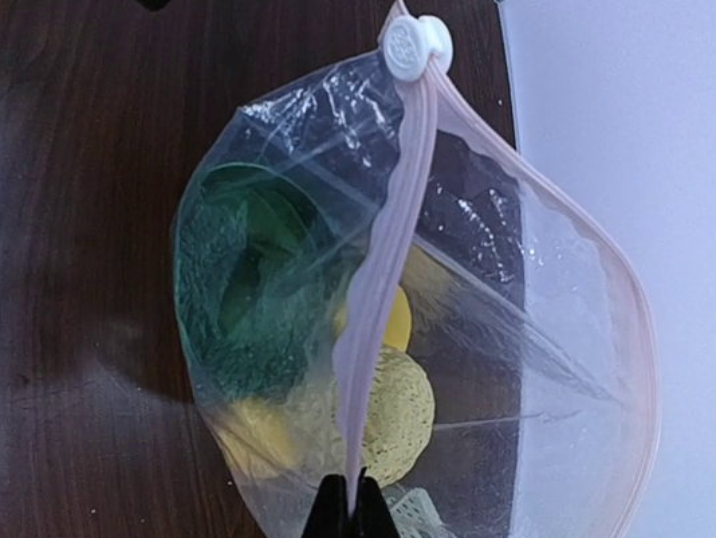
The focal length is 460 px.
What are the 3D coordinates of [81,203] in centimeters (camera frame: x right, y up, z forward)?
(-20.7, 4.8, 29.4)

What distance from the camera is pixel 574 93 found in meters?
0.582

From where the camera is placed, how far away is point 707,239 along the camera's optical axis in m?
0.437

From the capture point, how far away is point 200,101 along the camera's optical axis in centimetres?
35.5

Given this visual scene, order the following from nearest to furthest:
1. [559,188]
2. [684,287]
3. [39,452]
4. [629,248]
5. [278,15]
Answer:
[39,452] < [278,15] < [684,287] < [629,248] < [559,188]

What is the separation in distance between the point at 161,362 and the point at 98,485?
11.4 centimetres

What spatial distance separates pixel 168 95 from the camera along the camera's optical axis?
338mm

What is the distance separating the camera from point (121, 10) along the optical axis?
310mm

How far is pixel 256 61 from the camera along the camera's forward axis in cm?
38.7

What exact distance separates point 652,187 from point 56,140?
2.113ft

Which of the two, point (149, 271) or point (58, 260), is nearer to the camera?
point (58, 260)

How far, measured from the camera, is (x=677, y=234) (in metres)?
0.469

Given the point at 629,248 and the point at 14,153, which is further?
the point at 629,248

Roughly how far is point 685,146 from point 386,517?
1.945ft

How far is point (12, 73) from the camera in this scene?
0.843 ft

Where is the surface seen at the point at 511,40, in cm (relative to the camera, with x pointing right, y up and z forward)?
(25.9, 37.9, 66.7)

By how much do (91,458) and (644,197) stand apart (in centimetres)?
65.6

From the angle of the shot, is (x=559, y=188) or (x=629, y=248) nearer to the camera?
(x=629, y=248)

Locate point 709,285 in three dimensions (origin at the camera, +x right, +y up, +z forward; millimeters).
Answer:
(422, -23, 433)

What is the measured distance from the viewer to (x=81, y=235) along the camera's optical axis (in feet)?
0.964

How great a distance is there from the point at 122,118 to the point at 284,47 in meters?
0.177

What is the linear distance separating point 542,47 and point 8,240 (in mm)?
731

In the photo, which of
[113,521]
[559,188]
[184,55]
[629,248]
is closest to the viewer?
[113,521]
